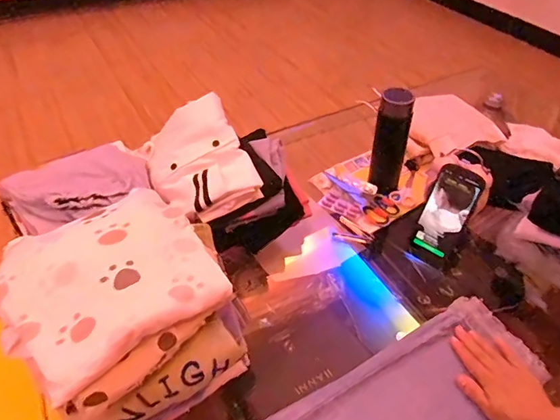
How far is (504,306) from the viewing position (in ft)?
2.55

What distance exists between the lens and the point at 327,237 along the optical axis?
81.8 centimetres

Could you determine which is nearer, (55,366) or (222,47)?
(55,366)

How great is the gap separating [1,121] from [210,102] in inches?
52.09

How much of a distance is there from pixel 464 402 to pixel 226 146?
0.51 meters

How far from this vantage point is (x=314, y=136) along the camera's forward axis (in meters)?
1.09

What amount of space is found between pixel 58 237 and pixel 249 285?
0.41m

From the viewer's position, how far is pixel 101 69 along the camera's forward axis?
2.08 meters

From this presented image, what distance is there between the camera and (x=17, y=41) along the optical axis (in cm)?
225.8

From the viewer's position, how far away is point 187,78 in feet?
6.79

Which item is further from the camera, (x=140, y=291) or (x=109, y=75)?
(x=109, y=75)

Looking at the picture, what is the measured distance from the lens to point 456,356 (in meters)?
0.60

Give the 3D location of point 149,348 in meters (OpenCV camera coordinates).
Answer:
(-0.115, 0.124, 0.417)

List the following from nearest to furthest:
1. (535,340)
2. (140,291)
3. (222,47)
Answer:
(140,291) → (535,340) → (222,47)

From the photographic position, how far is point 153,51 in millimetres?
2276

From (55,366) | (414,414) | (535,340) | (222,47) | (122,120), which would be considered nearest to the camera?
(55,366)

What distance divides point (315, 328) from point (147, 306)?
17.26 inches

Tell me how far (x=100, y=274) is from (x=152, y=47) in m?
2.15

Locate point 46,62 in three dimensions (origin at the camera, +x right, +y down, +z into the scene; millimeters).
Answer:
(-1085, -701, 2116)

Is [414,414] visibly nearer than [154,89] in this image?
Yes

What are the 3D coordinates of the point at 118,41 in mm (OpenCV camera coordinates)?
(-844, -897, 2330)

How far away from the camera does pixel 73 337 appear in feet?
1.35

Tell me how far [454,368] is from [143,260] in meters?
0.44
